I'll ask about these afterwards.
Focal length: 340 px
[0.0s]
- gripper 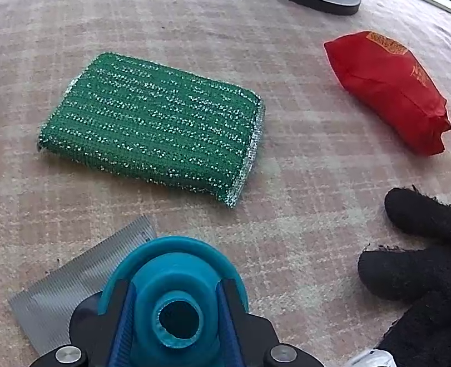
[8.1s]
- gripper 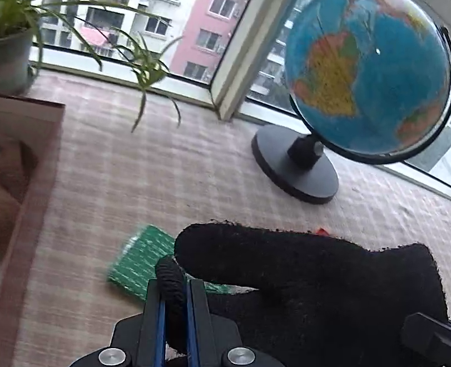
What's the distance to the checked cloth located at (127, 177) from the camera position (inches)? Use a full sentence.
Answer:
From where the picture was taken, the checked cloth located at (127, 177) is about 16.2 inches away.
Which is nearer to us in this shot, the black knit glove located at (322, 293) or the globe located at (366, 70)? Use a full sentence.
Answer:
Comparing how far the black knit glove located at (322, 293) and the globe located at (366, 70) are from the camera, the nearer is the black knit glove.
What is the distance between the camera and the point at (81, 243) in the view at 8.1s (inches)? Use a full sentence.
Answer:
The point at (81, 243) in the view at 8.1s appears at a camera distance of 12.6 inches.
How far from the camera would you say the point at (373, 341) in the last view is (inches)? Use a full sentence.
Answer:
Measured from the camera, the point at (373, 341) in the last view is 6.1 inches away.
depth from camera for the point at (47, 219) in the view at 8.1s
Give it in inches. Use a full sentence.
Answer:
From where the picture was taken, the point at (47, 219) in the view at 8.1s is about 12.6 inches away.
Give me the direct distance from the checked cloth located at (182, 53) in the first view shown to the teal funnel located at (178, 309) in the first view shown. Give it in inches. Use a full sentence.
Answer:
Between the checked cloth located at (182, 53) in the first view shown and the teal funnel located at (178, 309) in the first view shown, the distance is 7.5 inches.
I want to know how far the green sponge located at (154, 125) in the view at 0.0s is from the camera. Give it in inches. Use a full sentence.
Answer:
The distance from the camera to the green sponge located at (154, 125) in the view at 0.0s comes out to 6.9 inches.
